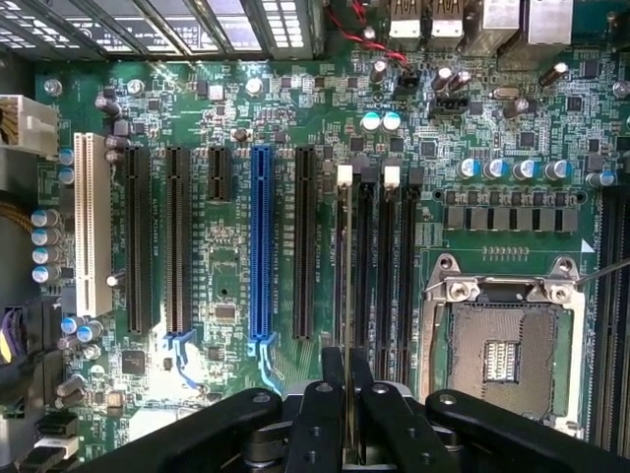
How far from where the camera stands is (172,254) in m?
0.185

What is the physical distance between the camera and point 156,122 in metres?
0.189

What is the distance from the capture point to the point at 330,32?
17.8 cm

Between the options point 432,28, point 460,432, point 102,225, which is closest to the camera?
point 460,432

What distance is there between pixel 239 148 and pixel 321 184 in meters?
0.043

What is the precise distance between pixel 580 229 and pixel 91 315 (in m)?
0.234

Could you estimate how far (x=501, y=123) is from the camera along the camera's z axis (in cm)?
18.0

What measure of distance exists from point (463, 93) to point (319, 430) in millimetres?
160

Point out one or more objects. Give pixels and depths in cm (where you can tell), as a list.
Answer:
- white latch (345, 176): 16.8 cm
- ram (348, 276)
- open CPU socket (502, 345): 18.5 cm

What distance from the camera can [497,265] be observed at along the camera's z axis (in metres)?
0.183

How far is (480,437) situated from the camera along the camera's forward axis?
0.090 meters

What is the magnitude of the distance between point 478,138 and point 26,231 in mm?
224

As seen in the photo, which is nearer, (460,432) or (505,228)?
(460,432)

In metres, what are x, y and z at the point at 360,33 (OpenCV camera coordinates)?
(0.021, -0.093, 0.173)

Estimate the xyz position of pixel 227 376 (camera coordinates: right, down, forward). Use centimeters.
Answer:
(-4.3, 6.8, 19.4)

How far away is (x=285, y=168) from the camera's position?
0.186 metres

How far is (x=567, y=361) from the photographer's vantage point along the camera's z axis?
18.5 centimetres

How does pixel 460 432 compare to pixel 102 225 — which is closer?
pixel 460 432
